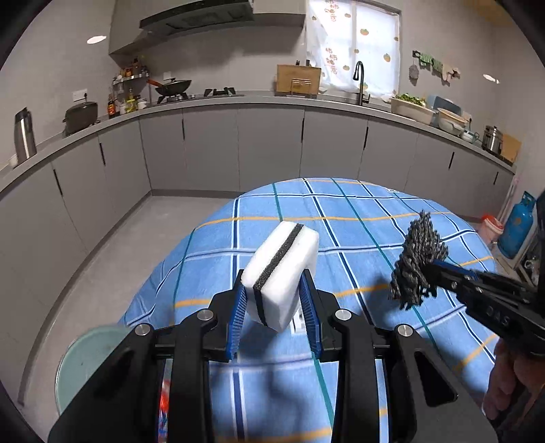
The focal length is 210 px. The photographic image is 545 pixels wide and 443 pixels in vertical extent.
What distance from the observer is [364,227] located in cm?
36.0

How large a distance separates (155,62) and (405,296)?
7.907 ft

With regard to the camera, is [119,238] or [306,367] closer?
[306,367]

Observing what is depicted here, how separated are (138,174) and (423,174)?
2.237m

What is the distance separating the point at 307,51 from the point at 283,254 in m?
1.924

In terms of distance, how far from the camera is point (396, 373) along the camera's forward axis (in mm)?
47

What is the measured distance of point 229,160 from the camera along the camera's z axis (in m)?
1.407

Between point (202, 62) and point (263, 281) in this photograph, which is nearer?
point (263, 281)

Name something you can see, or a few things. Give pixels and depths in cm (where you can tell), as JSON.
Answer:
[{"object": "blue checked tablecloth", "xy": [341, 218], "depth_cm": 37.6}, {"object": "pale green bin", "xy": [85, 354]}, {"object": "white sponge", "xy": [281, 269], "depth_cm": 10.5}]

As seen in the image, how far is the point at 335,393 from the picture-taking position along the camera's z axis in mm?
139

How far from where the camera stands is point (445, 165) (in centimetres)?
121.2

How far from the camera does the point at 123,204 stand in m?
1.252

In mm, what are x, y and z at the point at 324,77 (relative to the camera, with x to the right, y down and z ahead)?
(452, -1263, 1461)

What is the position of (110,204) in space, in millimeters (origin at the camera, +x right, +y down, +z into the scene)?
(-1096, -124, 1108)

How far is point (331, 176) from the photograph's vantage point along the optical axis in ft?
4.640

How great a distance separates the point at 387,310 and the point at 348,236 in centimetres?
14.6

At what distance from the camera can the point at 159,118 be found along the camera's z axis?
1229 millimetres

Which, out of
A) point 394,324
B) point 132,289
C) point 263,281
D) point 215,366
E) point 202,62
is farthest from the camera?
point 202,62
